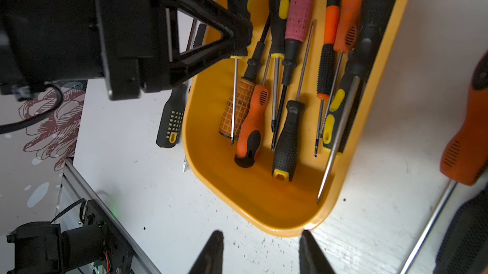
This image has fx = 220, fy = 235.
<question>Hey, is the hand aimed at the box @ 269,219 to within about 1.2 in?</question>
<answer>No</answer>
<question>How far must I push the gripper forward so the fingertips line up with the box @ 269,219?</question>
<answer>59 mm</answer>
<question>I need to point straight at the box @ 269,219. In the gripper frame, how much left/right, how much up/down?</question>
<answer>9 mm right, then 59 mm down</answer>
